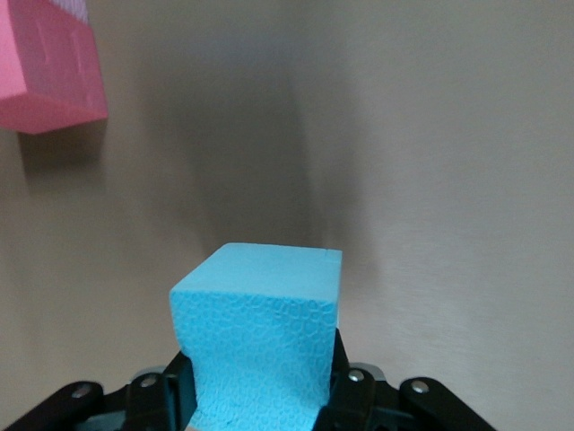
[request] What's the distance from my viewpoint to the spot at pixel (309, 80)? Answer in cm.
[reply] about 20.5 centimeters
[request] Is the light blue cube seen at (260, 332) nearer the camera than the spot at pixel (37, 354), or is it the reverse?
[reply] the light blue cube seen at (260, 332)
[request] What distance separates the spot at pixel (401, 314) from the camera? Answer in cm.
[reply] about 20.4 centimeters
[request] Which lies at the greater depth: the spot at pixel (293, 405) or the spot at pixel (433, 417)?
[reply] the spot at pixel (293, 405)
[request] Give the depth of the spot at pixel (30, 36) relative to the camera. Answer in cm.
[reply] about 17.7 centimeters
